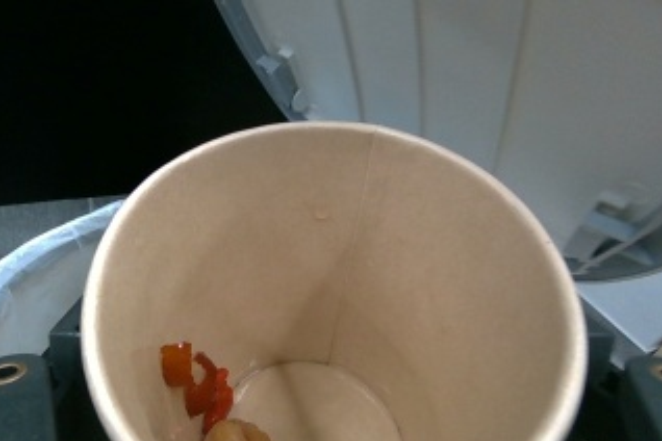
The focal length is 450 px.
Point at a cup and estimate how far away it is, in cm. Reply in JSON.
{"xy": [409, 258], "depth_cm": 11.0}
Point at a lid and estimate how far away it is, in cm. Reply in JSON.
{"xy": [473, 94], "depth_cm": 14.8}
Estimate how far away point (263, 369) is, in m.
0.161
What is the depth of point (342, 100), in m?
0.212
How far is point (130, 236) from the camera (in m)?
0.080
